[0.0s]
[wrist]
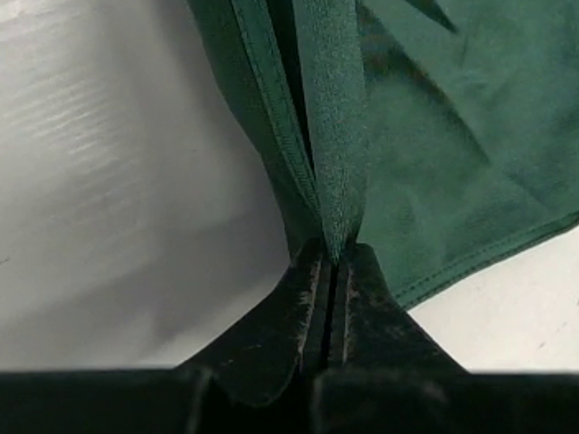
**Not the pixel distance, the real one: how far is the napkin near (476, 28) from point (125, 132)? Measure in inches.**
4.9 inches

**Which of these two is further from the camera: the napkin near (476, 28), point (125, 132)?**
the napkin near (476, 28)

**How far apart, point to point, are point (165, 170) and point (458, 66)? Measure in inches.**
4.2 inches

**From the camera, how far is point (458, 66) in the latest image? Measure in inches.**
8.4 inches

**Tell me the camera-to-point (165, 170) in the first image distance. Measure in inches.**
6.8 inches

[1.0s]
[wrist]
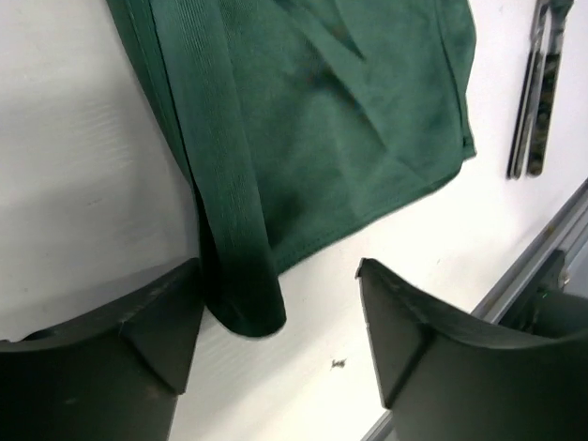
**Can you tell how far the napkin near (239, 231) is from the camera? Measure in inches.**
5.6 inches

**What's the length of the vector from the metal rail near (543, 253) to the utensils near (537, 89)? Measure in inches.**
8.0 inches

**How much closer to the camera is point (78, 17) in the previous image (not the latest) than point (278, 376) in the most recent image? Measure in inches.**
1.3 inches

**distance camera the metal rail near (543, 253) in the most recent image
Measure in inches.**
17.1 inches

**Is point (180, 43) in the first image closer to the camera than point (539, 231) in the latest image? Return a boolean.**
true

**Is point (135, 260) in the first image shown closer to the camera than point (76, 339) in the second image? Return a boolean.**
false

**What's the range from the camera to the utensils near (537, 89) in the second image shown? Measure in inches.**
13.3 inches

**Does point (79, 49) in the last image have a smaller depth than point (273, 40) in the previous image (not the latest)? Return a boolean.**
true

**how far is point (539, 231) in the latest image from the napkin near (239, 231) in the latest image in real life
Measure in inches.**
16.1 inches

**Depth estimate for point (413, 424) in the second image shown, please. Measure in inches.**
2.8 inches

